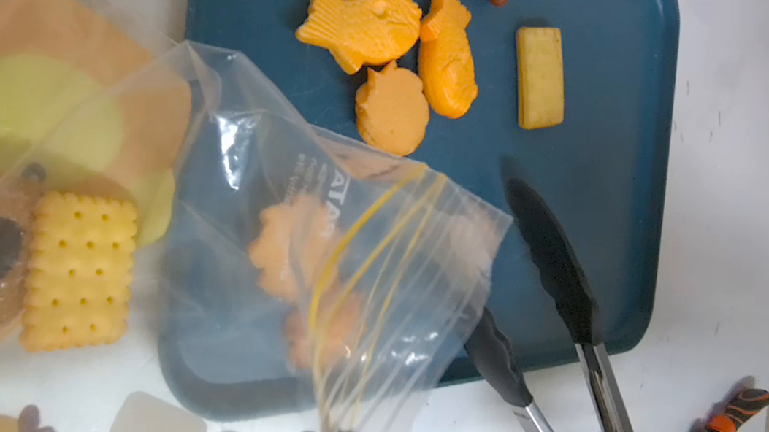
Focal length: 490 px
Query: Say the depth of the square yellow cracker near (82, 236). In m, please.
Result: 0.154
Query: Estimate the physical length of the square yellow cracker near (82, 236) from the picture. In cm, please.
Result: 4.7
